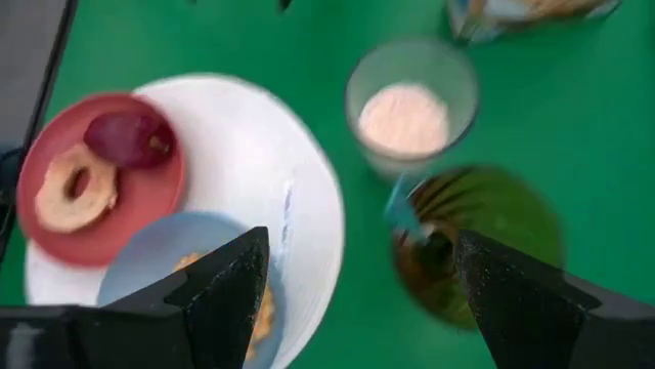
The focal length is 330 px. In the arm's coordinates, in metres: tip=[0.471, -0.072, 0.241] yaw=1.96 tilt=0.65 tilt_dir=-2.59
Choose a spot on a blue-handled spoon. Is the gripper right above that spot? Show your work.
Blue-handled spoon: at (402, 208)
Where the gripper would land: (367, 268)
Offset right in the image ≈ 0.021 m
Offset up in the image ≈ 0.026 m
Image right, in the arm's axes = (cos(yaw), sin(yaw)) = (cos(1.96), sin(1.96)) = (-0.379, 0.925)
Image up, in the arm's axes = (-sin(yaw), cos(yaw)) = (-0.925, -0.379)
Move = offset right × image right + offset up × image up = 0.021 × (-0.379, 0.925) + 0.026 × (-0.925, -0.379) = (-0.032, 0.010) m
New position = tip + move = (0.471, -0.072) + (-0.032, 0.010) = (0.439, -0.062) m
Distance to move = √((-0.032)² + 0.010²) = 0.034 m
Lined up (within 0.02 m)? 0.034 ≥ 0.02, so no
